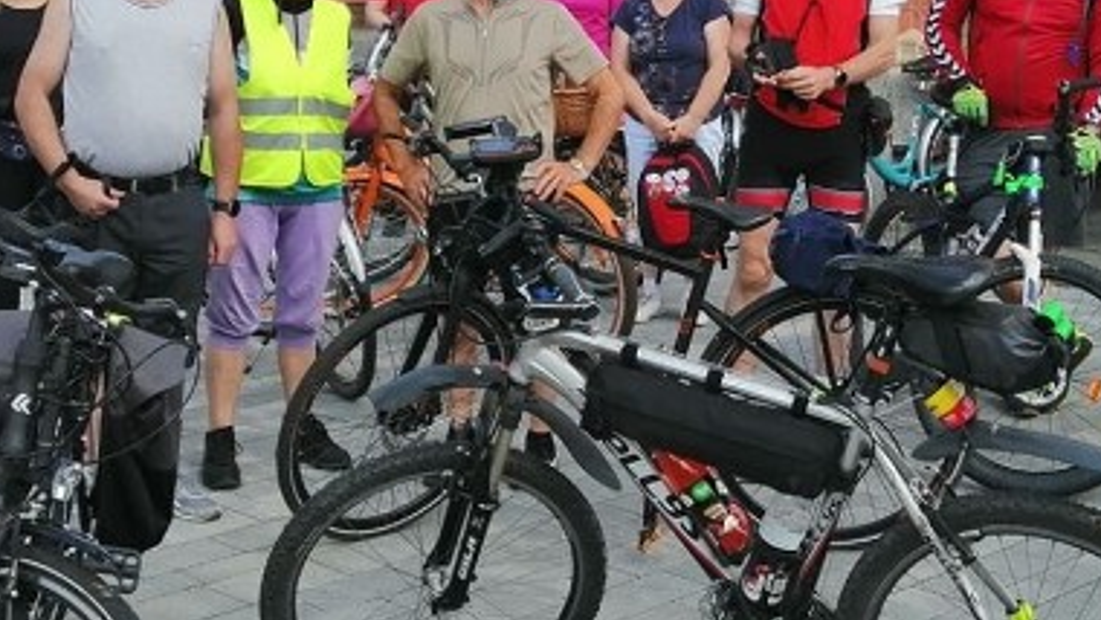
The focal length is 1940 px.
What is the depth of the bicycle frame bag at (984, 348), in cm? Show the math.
Edges: (902, 323), (1065, 365)
True span ≈ 34.7 cm
Apparent span = √((1065 - 902)² + (365 - 323)²) = 168 px
Depth = focal length · true span / apparent span = 1940 · 34.7 / 168 = 400.7 cm
